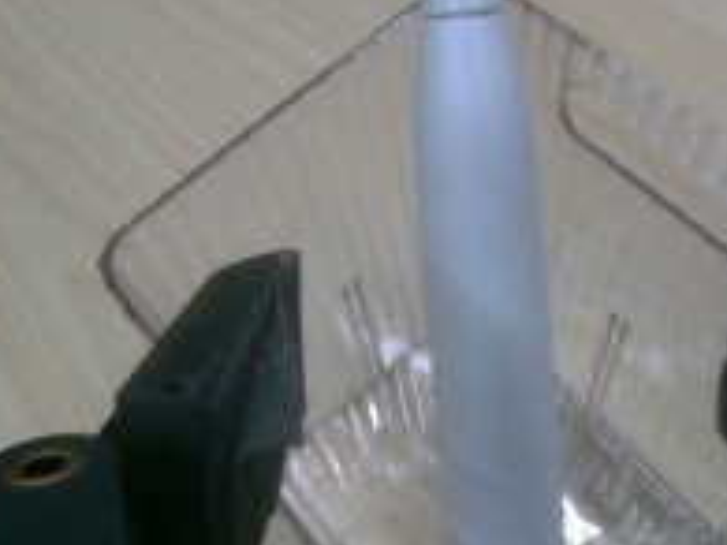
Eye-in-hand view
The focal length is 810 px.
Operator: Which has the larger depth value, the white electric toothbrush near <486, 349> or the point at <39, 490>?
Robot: the white electric toothbrush near <486, 349>
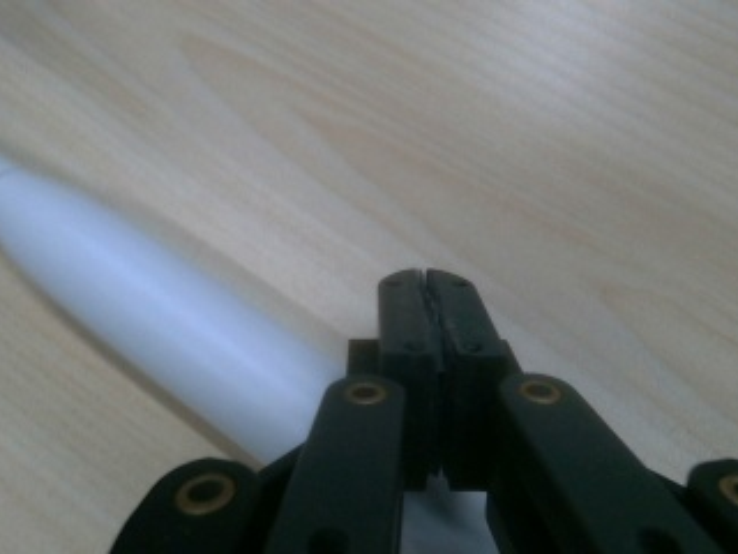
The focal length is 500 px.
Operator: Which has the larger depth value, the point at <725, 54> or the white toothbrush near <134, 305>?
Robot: the point at <725, 54>
